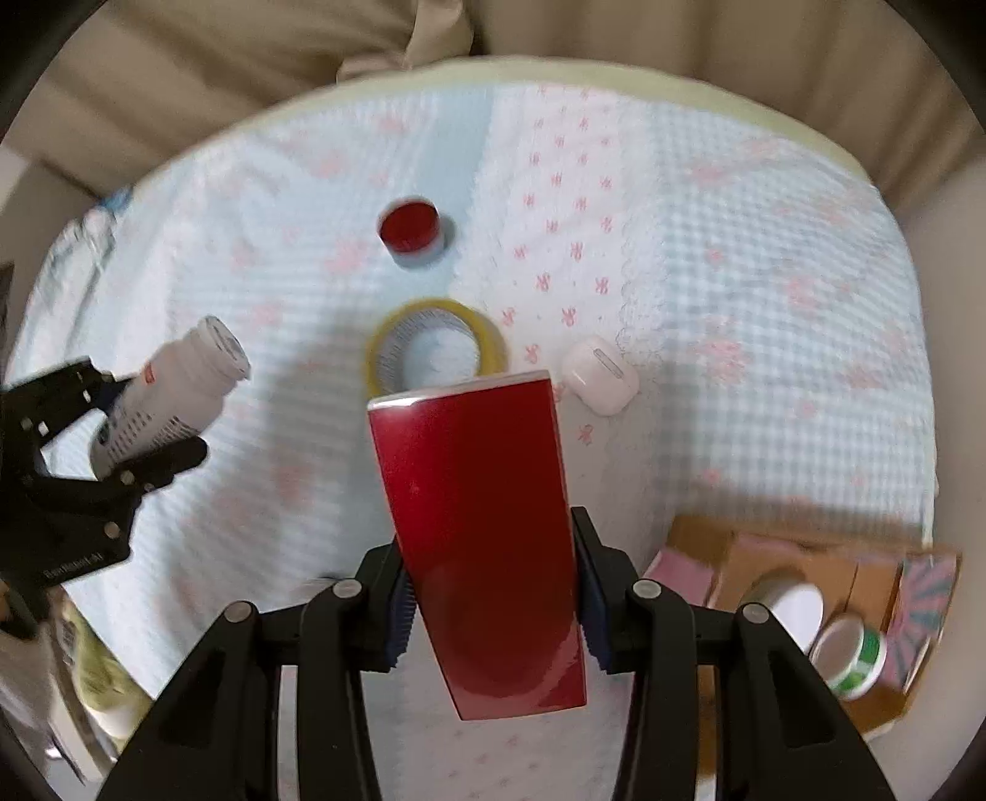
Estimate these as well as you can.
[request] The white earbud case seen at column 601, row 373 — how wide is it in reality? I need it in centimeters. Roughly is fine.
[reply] 6 centimeters
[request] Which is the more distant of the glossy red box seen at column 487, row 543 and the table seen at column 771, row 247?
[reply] The table
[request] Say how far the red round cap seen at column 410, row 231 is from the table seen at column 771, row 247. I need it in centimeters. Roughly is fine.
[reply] 34 centimeters
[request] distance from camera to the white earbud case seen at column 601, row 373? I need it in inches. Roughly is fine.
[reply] 11 inches
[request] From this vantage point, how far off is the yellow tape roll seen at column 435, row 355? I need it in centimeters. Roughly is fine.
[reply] 30 centimeters
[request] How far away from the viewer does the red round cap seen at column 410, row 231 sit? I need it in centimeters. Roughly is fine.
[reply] 28 centimeters
